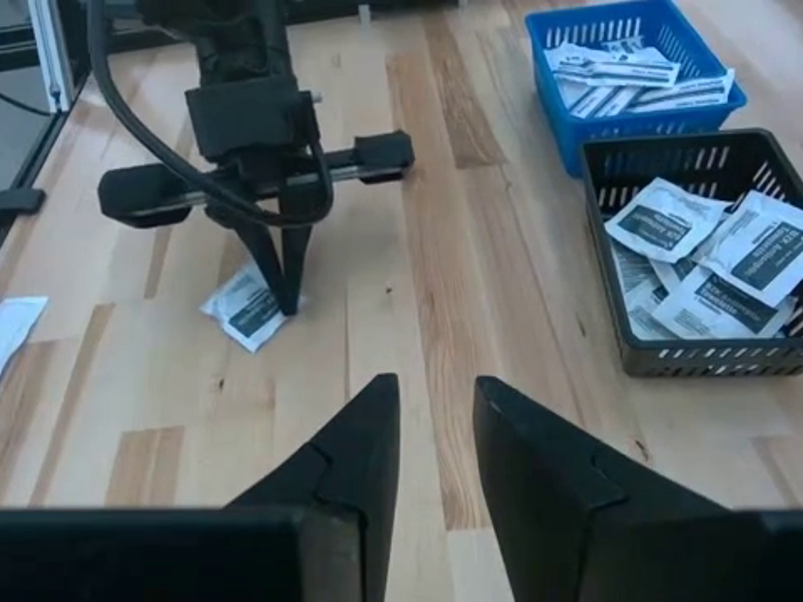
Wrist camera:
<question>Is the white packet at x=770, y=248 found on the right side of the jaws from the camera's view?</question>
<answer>yes</answer>
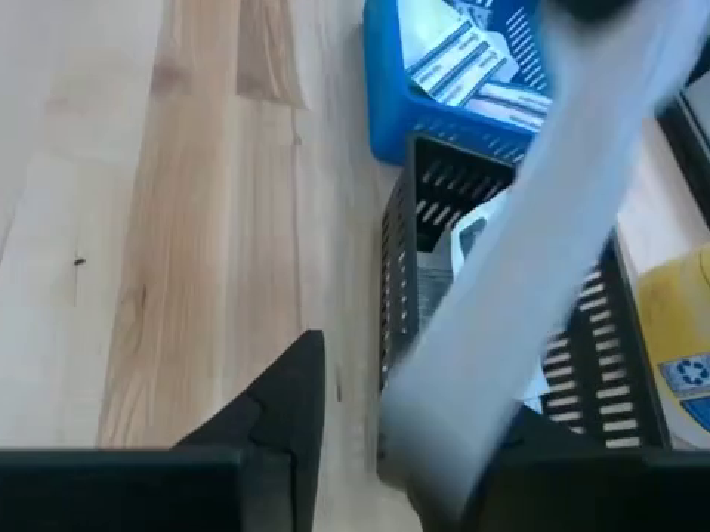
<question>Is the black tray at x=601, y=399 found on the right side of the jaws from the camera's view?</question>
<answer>yes</answer>
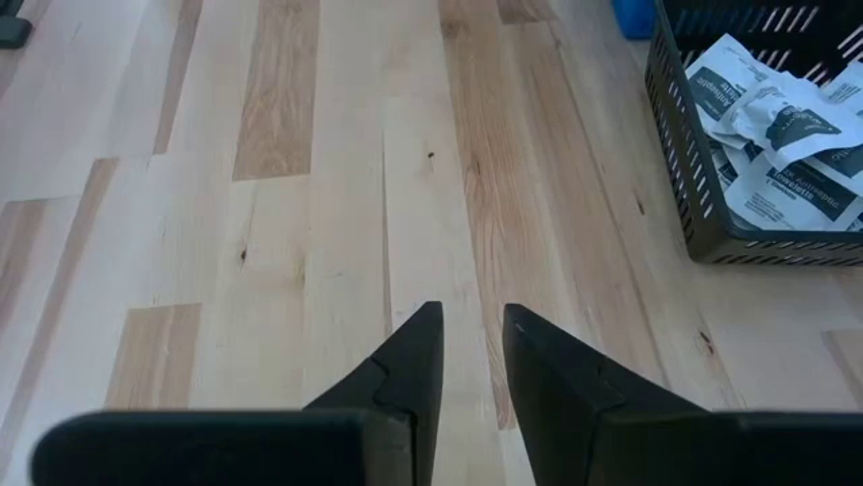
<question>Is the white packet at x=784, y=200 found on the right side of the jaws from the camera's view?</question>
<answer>yes</answer>
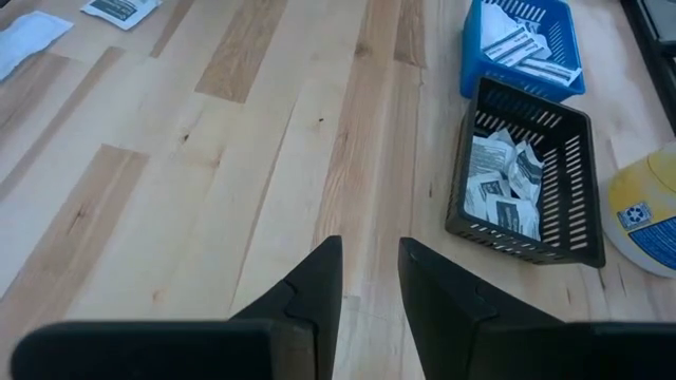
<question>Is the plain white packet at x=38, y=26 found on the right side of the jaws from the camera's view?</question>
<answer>no</answer>
